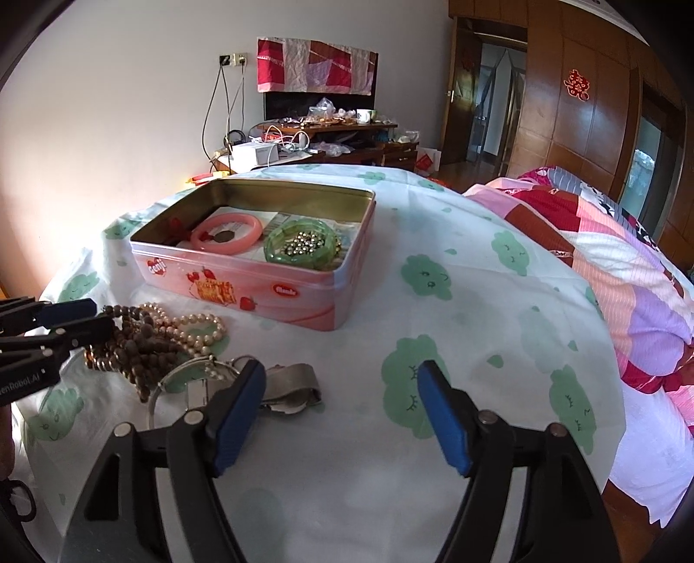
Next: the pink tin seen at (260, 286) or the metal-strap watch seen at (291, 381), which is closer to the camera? The metal-strap watch
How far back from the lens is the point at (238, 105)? About 45.8 inches
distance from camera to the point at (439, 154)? About 97.5 inches
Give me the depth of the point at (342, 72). About 50.5 inches
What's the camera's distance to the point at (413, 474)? About 4.1 inches
